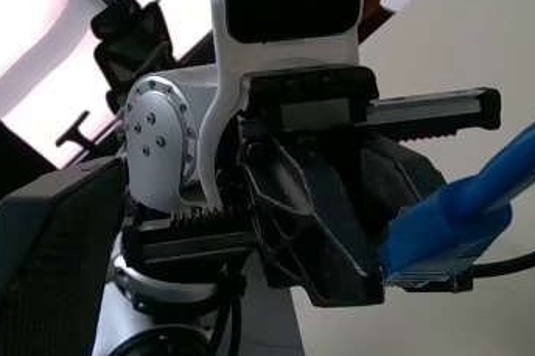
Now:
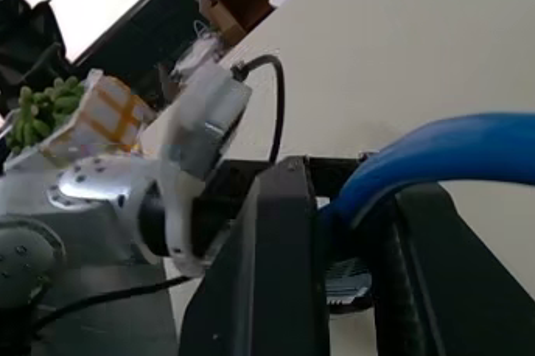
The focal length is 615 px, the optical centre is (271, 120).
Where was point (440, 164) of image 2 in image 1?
on the gripper
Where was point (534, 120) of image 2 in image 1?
on the gripper
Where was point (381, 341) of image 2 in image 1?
on the gripper
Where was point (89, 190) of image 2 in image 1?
moved
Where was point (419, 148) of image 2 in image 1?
on the gripper
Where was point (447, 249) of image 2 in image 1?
on the gripper
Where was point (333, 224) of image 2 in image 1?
on the gripper
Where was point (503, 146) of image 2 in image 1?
on the gripper
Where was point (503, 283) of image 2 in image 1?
on the gripper
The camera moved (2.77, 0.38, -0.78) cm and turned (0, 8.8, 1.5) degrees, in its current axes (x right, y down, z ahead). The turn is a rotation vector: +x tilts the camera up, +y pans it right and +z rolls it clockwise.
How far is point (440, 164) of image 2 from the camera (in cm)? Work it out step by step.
In image 1: it moves with the camera, so can't triangulate
Estimated depth ≈ 6.2 cm
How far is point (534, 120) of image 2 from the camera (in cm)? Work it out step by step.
In image 1: it moves with the camera, so can't triangulate
Estimated depth ≈ 5.7 cm
